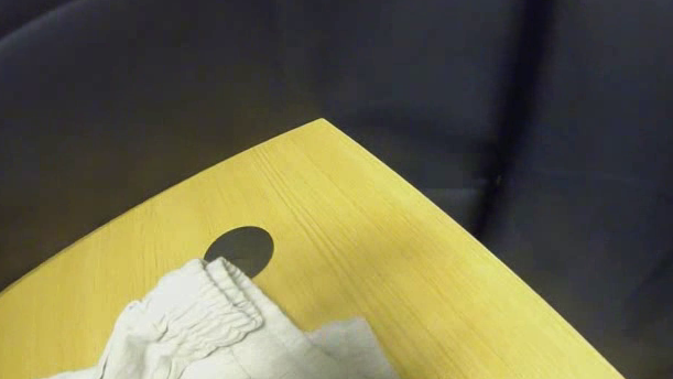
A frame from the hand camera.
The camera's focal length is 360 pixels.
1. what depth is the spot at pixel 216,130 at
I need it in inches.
13.2
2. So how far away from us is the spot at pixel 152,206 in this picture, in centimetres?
33.2
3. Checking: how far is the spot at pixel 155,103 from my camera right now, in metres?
0.278
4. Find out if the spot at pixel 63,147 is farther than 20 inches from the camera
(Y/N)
N.
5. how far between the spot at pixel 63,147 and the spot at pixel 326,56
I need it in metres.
0.271
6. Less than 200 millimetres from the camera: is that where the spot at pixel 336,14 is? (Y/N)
N.
